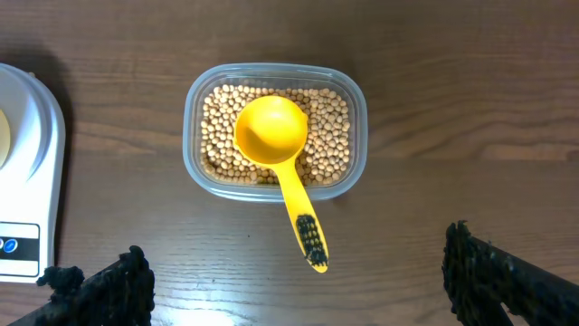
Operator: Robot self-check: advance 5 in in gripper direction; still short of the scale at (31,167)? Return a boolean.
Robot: True
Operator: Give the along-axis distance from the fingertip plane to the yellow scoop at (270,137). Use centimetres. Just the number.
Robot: 18.2
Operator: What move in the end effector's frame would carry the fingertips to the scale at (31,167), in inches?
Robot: 10.0 to the left / 2.1 down / 7.2 forward
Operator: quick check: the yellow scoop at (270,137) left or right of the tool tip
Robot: left
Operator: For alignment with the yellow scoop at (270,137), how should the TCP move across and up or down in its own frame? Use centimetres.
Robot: 1.6 to the left / 2.1 down
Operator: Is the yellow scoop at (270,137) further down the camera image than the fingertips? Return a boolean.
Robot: False
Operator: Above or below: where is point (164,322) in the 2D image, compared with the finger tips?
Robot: Below
